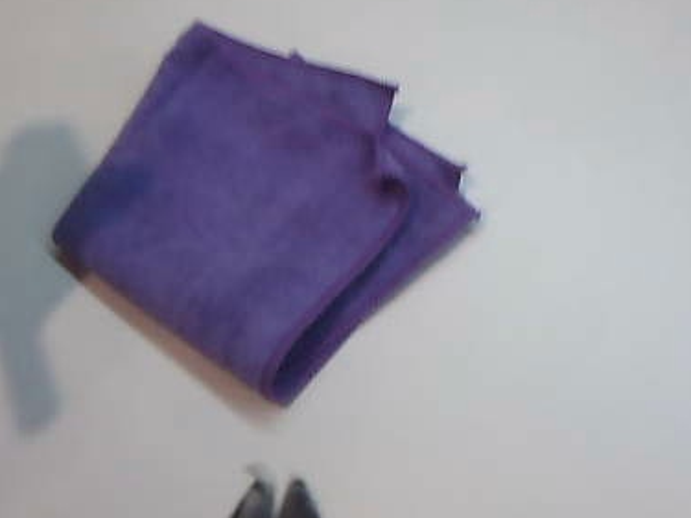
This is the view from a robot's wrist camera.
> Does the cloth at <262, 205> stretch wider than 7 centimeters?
yes
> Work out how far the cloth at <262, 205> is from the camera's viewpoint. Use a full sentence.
The cloth at <262, 205> sits 42.0 centimeters from the camera.
